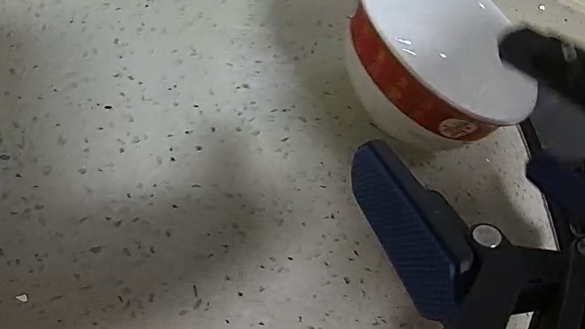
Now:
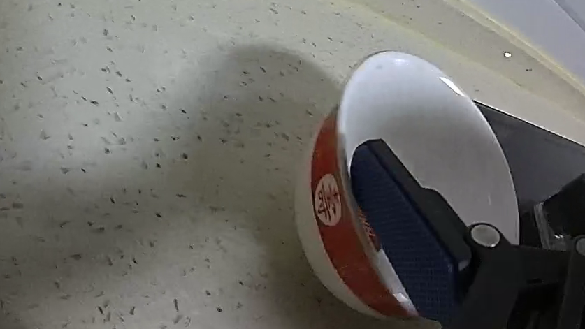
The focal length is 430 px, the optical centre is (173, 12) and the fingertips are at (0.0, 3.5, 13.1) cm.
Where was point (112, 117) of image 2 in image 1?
[126, 119]
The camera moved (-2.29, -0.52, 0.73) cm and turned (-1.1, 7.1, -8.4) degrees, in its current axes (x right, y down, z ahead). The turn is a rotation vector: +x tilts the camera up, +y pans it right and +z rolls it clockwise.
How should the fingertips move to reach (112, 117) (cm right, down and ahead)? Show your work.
In image 1: (126, 119)
Lens distortion: small
Corrected for the turn = (126, 119) rotated by (1.1, -7.1, 8.4) degrees = (57, 101)
Disparity in x = 57 − 112 = -55 px
Pixels from centre = 57 − 173 = -116 px
Depth = (focal length × move right − pixels from centre × move ahead) ÷ disparity = (430 × (-2.29) − (-116) × 0.73) ÷ (-55) = (-984.7 − (-84.68)) ÷ (-55) = -900.02 ÷ (-55) = 16.4 cm
Right of the camera = (x − centre x) × depth ÷ focal length = (112 − 173) × 16.4 ÷ 430 = -2.3 cm
Down from the camera = (y − centre y) × depth ÷ focal length = (117 − 12) × 16.4 ÷ 430 = 4.0 cm
From the fingertips = (right, down, depth) − fingertips = (-2.3, 4.0, 16.4) − (0.0, 3.5, 13.1) = (-2.3, 0.5, 3.3) cm
Would the fingertips close on that exact spot? no
